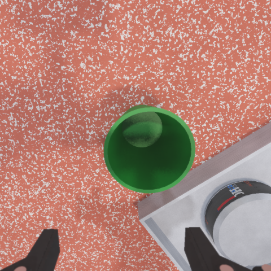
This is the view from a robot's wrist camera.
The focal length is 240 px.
(1) what in-plane offset gets the end effector aligned with the cup at <149, 149> in the wrist cam view
Solution: Adjust 3.0 cm to the right and 0.3 cm up.
(2) tool tip to the tray at <194, 205>, distance please
Solution: Estimated at 17.8 cm.
(3) Work out how far the gripper fingertips are from the can at <250, 223>.
Solution: Approximately 17.7 cm.
(4) The cup at <149, 149> — how far ahead of the fingertips along the approach axis?
Solution: About 13.2 cm along the axis.
